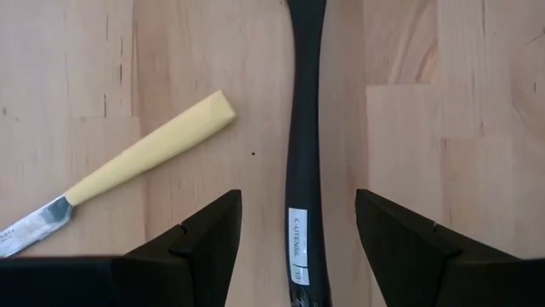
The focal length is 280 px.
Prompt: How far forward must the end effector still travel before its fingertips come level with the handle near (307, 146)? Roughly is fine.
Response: 5 cm

